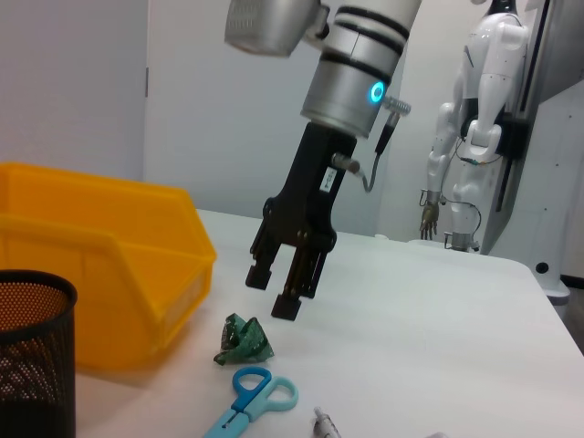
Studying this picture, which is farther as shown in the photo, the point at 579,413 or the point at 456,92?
the point at 456,92

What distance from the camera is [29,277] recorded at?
35.8 cm

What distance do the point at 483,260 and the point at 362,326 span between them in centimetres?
30.6

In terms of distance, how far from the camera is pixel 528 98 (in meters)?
1.81

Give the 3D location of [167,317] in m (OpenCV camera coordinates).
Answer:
(-0.090, 0.073, 0.426)

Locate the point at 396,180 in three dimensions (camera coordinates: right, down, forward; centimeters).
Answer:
(49.8, -18.5, 250.2)

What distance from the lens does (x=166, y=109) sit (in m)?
0.87

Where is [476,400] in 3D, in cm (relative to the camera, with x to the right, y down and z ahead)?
(15.6, 14.6, 45.8)

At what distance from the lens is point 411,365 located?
1.632 feet

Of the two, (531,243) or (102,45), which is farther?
(531,243)

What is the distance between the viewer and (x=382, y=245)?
0.80 metres

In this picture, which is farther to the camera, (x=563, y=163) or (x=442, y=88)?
(x=442, y=88)

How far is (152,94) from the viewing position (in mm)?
864

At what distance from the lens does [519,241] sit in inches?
77.57

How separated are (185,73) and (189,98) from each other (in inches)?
1.45

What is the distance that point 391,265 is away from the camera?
28.58 inches

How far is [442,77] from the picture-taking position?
2.34 meters

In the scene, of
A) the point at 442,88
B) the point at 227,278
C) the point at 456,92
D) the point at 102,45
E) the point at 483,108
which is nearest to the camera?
the point at 227,278

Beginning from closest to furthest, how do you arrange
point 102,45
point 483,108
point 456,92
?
point 102,45 < point 483,108 < point 456,92

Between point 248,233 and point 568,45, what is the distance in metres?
1.43

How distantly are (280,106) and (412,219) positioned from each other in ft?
5.86

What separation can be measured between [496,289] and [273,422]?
39.9cm

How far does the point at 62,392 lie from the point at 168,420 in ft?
0.30
